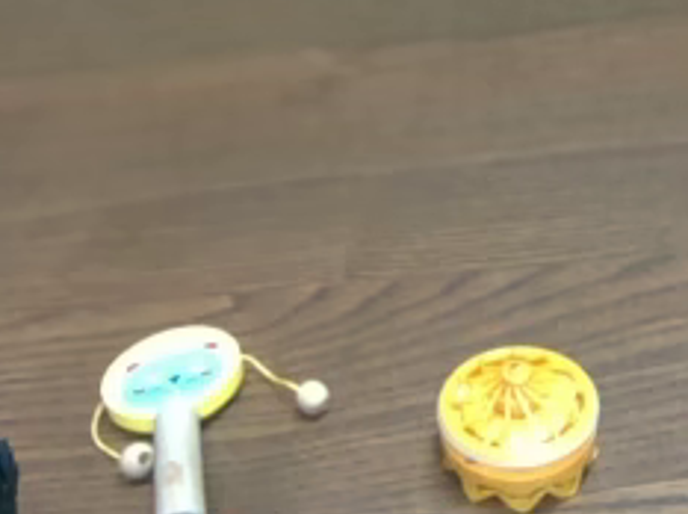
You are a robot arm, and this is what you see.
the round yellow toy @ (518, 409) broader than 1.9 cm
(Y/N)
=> Y
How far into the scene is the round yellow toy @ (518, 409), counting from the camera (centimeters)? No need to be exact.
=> ~30 cm
